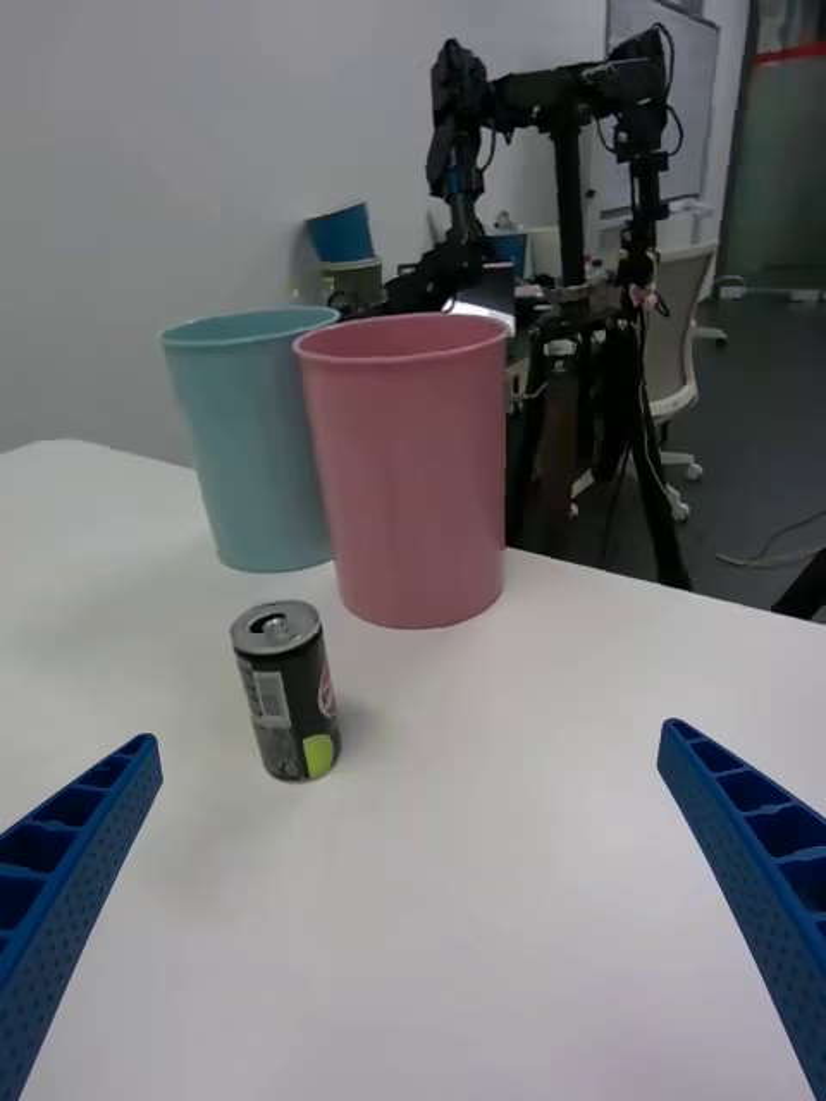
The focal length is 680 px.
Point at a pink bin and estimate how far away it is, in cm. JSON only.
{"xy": [412, 468], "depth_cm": 48.5}
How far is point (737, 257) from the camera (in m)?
6.035
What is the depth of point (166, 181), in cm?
170.3
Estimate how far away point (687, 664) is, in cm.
49.1
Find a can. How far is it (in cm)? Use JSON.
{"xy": [286, 692], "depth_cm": 38.5}
